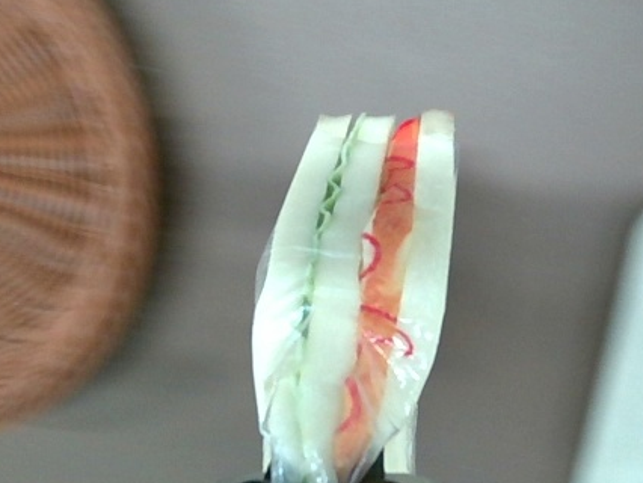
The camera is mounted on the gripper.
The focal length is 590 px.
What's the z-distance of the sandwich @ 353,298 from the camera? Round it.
The sandwich @ 353,298 is at a depth of 14 centimeters.
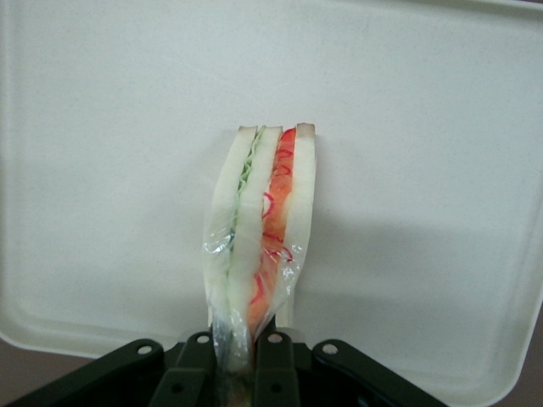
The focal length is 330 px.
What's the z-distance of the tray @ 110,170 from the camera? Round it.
The tray @ 110,170 is at a depth of 22 centimeters.
